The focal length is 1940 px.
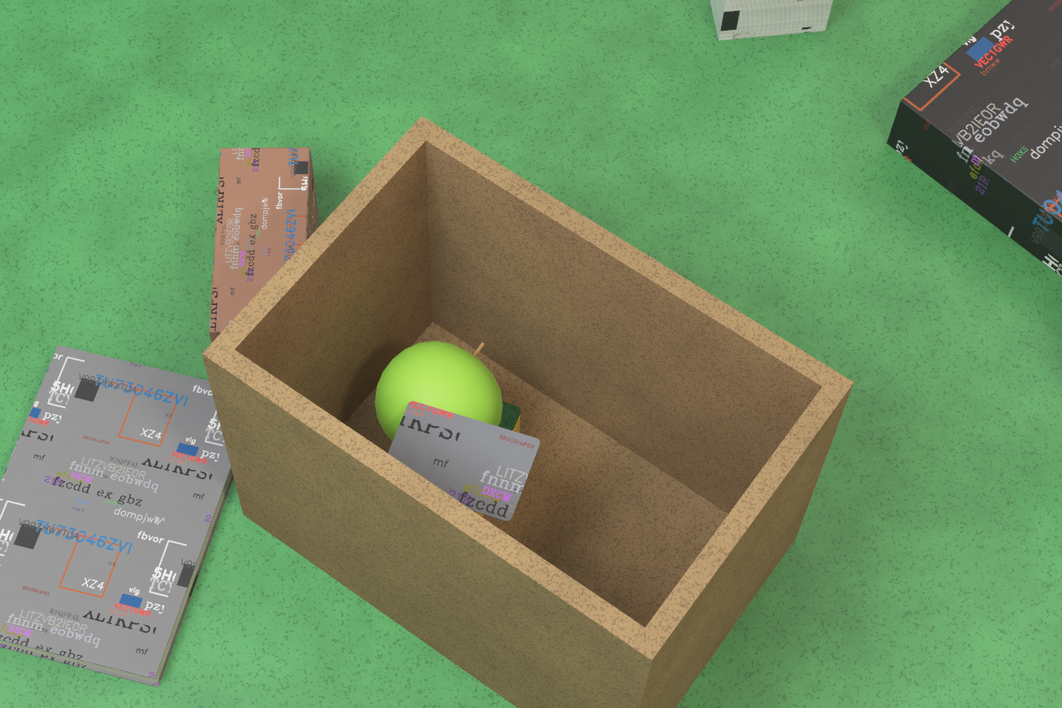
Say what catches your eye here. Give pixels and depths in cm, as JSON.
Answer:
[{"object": "book", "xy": [109, 514], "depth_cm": 124.5}]

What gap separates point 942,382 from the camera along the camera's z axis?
1325mm

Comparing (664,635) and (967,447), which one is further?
(967,447)

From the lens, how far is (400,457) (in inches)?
45.82

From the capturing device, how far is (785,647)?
48.47 inches

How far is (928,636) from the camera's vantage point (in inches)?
48.71

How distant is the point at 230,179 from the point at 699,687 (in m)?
0.452

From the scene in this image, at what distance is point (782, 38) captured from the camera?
57.56 inches

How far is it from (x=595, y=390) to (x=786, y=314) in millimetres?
172

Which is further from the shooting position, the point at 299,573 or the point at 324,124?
the point at 324,124

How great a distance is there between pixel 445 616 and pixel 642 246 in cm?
34.1

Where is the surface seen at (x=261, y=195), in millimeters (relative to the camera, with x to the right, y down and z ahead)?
(-178, -105, 1286)

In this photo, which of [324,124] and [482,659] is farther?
[324,124]

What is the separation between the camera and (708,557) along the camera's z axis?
102.1cm

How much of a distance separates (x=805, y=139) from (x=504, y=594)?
50.8 cm

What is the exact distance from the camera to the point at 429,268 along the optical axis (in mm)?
1269

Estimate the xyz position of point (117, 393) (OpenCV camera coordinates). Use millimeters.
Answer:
(-274, 26, 1286)

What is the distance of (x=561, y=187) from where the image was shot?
139.3cm
